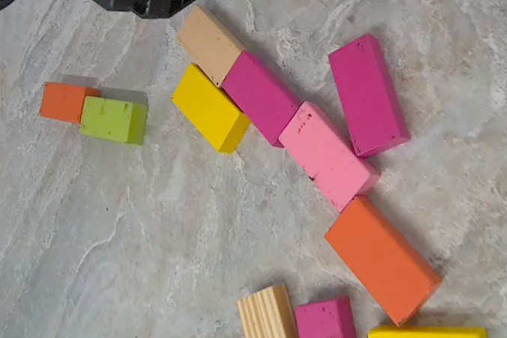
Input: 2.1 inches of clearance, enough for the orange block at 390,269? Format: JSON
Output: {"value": true}
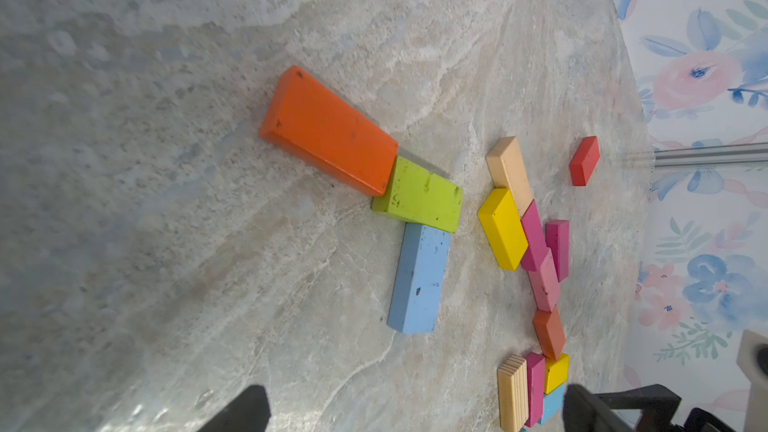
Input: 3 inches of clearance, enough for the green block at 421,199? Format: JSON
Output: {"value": true}
